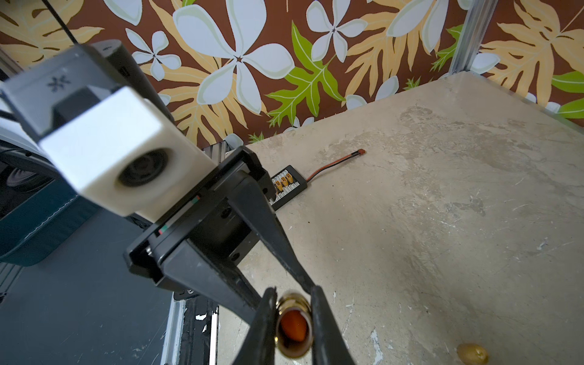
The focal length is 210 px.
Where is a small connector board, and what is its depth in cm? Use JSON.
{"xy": [289, 181], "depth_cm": 44.7}
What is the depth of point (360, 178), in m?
0.429
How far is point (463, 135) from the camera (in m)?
0.434
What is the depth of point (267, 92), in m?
0.546
